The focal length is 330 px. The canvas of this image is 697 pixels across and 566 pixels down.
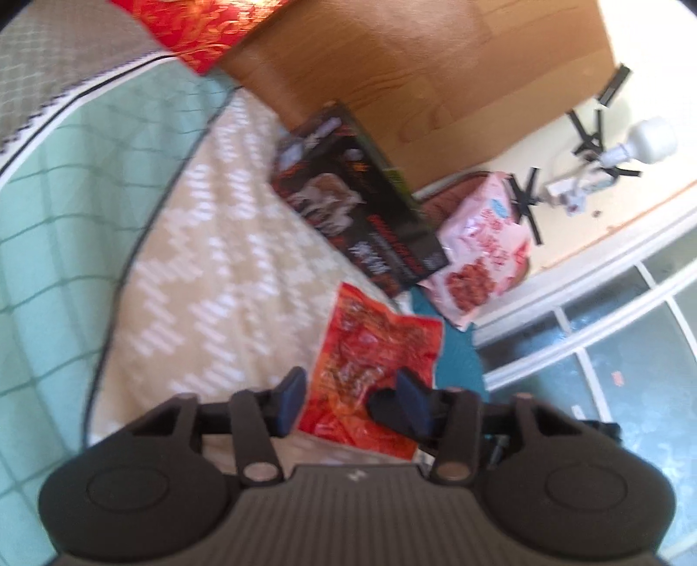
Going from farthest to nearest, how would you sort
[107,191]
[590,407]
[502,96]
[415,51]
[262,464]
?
[590,407] > [502,96] > [415,51] > [107,191] > [262,464]

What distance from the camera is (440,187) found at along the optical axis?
0.511 m

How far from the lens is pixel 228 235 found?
183 mm

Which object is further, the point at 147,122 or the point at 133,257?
the point at 147,122

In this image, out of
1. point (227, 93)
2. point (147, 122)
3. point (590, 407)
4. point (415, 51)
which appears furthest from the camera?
point (590, 407)

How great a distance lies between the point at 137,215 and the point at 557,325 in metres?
0.829

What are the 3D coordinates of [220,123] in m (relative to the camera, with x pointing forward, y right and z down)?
(0.222, -0.112, -0.144)

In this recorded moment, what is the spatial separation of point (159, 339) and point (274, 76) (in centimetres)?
37.3

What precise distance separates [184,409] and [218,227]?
112 mm

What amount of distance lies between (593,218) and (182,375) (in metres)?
0.821

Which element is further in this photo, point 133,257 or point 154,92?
point 154,92

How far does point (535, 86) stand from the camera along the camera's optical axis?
1.157 feet

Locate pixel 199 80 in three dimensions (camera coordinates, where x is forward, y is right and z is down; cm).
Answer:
(22.6, -14.7, -20.4)

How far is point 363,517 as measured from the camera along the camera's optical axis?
44mm

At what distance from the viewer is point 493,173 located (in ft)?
1.465

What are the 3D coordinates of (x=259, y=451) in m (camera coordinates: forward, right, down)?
(0.068, -0.023, 0.036)

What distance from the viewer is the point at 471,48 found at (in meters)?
0.314

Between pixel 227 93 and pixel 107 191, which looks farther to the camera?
pixel 227 93

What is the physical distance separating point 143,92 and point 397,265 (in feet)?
0.935

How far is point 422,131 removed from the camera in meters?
0.420

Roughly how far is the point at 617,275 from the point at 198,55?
92.9 centimetres

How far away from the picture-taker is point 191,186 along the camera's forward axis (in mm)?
166

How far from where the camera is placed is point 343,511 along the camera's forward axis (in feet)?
0.150
